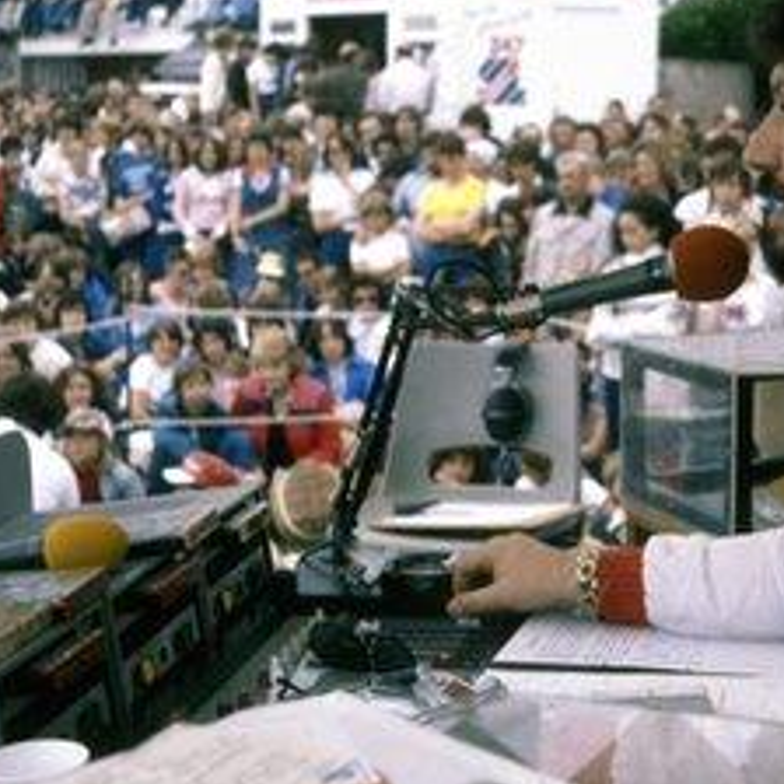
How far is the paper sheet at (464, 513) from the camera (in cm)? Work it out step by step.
Edges: (382, 516), (569, 516)
Real span across the view ≈ 28.6 cm
Span in pixels = 569 - 382 = 187 px
Focal length ≈ 1740 px
Depth = focal length * real span / span in pixels = 1740 * 28.6 / 187 = 266.1 cm
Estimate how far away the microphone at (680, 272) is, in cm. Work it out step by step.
Edges: (480, 313), (748, 275)
Real span across the view ≈ 25.8 cm
Span in pixels = sqrt((748 - 480)^2 + (313 - 275)^2) = 271 px
Depth = focal length * real span / span in pixels = 1740 * 25.8 / 271 = 165.7 cm
